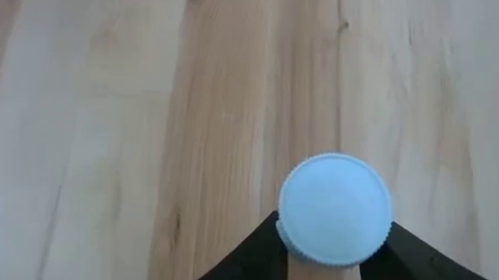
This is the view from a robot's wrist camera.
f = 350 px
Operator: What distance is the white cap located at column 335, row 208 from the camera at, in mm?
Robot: It's 78 mm away.
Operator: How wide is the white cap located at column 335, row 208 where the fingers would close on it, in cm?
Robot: The white cap located at column 335, row 208: about 2.5 cm.
